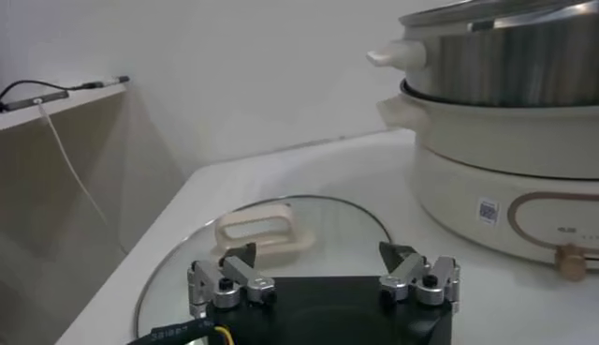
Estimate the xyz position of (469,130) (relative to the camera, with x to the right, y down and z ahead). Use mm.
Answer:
(141, -38, 258)

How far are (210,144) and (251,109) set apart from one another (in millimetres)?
125

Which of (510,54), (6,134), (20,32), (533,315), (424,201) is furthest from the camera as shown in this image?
(6,134)

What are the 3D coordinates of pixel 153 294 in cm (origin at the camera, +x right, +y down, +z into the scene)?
(-17.1, 13.7, 35.0)

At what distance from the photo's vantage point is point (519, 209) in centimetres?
25.3

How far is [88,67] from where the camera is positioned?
2.044ft

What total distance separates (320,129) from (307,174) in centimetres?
15.3

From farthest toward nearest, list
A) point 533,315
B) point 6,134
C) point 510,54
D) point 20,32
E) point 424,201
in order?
point 6,134
point 20,32
point 424,201
point 533,315
point 510,54

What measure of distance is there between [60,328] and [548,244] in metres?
1.25

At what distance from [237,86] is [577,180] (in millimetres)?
557

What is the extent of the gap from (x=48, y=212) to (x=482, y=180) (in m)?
0.95

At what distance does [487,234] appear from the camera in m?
0.28

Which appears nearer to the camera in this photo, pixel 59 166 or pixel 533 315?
pixel 533 315

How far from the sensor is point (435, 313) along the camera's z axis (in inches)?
5.43

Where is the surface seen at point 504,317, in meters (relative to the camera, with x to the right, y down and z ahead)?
(0.158, 0.110, 0.238)

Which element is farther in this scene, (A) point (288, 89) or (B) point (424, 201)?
(A) point (288, 89)

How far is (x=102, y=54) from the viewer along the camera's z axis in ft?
2.01

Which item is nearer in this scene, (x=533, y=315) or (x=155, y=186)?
(x=533, y=315)

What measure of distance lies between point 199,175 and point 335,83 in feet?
1.12

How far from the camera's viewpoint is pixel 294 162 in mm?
604

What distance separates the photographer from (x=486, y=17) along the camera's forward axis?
0.21 m

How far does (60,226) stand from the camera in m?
0.79

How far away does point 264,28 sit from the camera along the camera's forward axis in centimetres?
58.1
